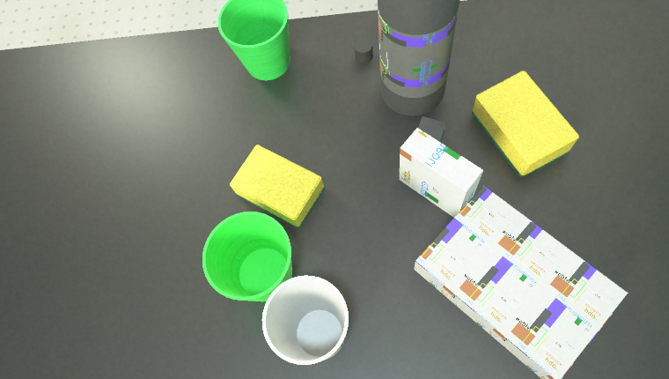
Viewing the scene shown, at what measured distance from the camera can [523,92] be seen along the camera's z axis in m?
0.586

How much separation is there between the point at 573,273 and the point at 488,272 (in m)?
0.078

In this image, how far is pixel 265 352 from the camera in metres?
0.551

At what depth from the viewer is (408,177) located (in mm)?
579

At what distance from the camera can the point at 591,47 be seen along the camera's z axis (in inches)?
25.33

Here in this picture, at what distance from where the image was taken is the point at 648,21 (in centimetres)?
64.8

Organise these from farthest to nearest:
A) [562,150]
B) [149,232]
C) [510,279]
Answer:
1. [149,232]
2. [562,150]
3. [510,279]

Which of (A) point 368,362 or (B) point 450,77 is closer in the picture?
(A) point 368,362

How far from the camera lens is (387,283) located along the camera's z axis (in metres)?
0.565

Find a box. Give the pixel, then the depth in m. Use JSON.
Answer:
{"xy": [519, 285], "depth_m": 0.513}

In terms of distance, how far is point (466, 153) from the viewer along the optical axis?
1.999 ft

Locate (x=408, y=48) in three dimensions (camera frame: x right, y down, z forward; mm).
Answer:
(70, -134, 517)

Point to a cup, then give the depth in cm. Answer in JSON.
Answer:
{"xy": [247, 256], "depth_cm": 58.6}

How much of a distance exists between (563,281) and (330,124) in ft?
0.991

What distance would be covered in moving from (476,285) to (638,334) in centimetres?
16.2

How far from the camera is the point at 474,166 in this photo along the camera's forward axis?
1.689 ft

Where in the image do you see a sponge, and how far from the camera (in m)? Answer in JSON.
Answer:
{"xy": [524, 123], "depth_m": 0.572}

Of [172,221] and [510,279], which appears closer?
[510,279]

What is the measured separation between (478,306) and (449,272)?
0.040 metres

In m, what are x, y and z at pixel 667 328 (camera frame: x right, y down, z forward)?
(0.317, 0.132, 0.523)
